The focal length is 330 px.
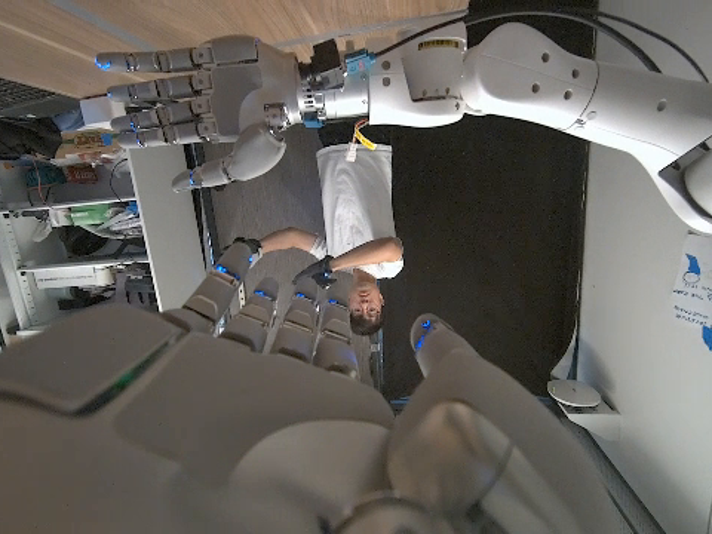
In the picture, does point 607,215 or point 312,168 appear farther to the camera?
point 312,168

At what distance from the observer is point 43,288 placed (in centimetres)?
178.5

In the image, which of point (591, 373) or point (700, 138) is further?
point (591, 373)

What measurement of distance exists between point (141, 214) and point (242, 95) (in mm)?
1446

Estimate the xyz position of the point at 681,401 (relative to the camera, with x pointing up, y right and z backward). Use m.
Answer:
(-0.419, 1.096, -1.110)

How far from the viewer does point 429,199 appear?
1704 mm

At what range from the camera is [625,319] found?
136.3 centimetres

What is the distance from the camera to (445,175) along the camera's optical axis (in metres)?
1.674

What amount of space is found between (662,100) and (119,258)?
2097mm

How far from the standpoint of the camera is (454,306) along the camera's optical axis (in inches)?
70.29

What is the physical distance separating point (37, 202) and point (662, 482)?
3108mm

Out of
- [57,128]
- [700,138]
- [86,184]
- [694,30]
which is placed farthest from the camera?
[86,184]

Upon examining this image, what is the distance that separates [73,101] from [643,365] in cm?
194.3

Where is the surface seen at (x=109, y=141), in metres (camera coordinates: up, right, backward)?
(0.546, -1.168, -1.556)

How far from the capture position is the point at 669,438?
1.162m

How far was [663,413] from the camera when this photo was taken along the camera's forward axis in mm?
1183

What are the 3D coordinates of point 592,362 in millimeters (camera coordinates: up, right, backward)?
(-425, 1130, -1575)

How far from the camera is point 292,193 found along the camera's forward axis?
6.149ft

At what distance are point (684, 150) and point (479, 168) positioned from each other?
1.384m

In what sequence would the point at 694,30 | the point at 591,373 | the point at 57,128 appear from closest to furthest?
the point at 694,30 → the point at 57,128 → the point at 591,373

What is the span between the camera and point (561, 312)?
170.3 centimetres

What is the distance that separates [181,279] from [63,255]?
0.807 m

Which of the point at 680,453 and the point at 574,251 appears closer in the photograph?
the point at 680,453
